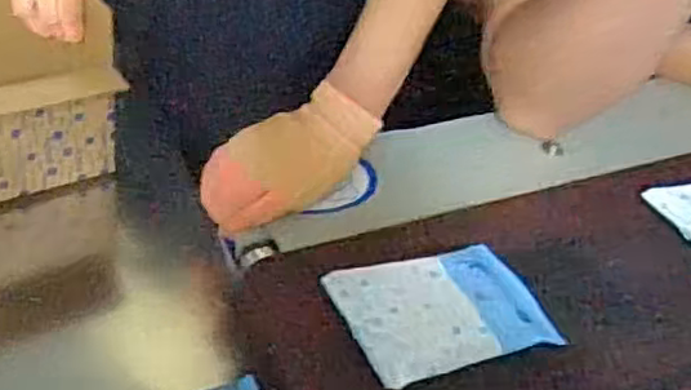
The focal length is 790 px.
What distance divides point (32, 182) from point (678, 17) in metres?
0.517

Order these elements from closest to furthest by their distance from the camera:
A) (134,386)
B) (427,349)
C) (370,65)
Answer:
(427,349) < (370,65) < (134,386)

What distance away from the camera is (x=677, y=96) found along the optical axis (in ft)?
3.153

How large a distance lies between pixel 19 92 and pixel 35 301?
21.4 cm

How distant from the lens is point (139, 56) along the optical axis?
67.2 cm

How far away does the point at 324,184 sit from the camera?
0.632 meters

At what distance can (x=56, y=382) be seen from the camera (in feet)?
2.380

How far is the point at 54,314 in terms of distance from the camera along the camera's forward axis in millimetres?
716

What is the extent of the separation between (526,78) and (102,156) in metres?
0.365

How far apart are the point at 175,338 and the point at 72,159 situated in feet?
0.712

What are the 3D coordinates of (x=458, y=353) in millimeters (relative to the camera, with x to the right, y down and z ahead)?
(65, 95, 523)

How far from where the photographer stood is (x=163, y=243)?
74.7cm

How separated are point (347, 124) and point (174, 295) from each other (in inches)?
10.45

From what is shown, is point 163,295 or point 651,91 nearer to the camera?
point 163,295

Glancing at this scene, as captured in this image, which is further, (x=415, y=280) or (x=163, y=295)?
(x=163, y=295)

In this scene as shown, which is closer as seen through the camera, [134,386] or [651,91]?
[134,386]

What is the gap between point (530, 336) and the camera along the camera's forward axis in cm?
55.2

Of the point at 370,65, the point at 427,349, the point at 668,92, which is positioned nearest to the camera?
the point at 427,349

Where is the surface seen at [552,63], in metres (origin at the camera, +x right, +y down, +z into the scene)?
(0.160, -0.106, 0.668)

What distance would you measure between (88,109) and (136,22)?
90mm

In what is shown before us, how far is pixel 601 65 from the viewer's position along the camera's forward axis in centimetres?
65.0

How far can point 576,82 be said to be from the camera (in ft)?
2.174

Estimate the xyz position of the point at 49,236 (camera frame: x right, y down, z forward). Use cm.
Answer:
(-26.6, 4.0, 68.8)
